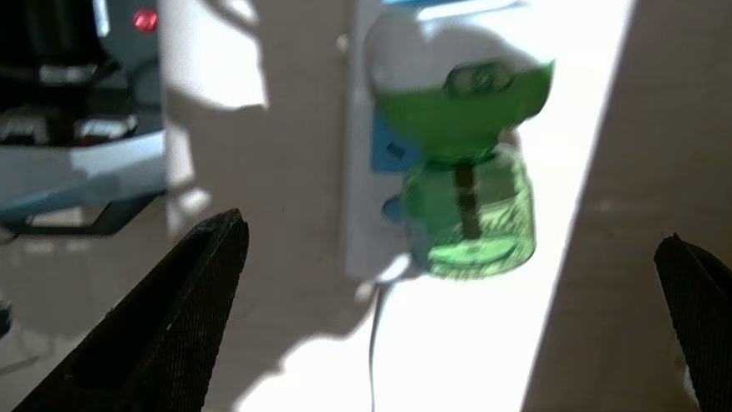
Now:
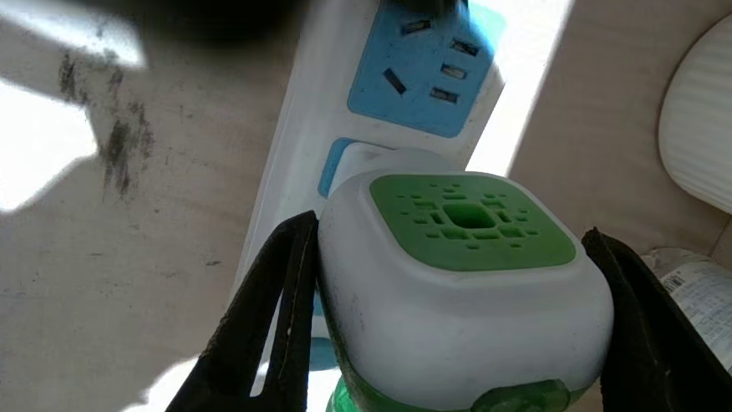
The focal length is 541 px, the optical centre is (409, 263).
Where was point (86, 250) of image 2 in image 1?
[272, 40]
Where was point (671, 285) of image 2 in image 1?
out of view
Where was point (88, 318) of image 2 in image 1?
[276, 111]
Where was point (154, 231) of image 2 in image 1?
[325, 18]
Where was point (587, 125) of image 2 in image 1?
out of view
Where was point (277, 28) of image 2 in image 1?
out of view
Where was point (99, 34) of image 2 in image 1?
out of view
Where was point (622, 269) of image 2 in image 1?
on the gripper
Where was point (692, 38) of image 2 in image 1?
out of view
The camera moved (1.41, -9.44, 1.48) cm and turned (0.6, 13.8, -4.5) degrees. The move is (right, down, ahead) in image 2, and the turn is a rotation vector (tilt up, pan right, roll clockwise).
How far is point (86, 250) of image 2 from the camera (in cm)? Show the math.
Match in image 1: (272, 40)
Lens distortion: small
Corrected for the turn = (272, 40) rotated by (-0.6, -13.8, 4.5) degrees = (143, 10)
Shift in y = 10 - 250 = -240 px
Pixels from centre = 10 - 263 = -253 px
Depth = (focal length * move down - pixels from centre * move ahead) / shift = (541 * (-9.44) - (-253) * 1.48) / (-240) = (-5107.04 - (-374.44)) / (-240) = -4732.6 / (-240) = 19.7 cm
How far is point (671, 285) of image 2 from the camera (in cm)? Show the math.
Match in image 1: out of view, so can't triangulate
Depth by eye: about 26.6 cm
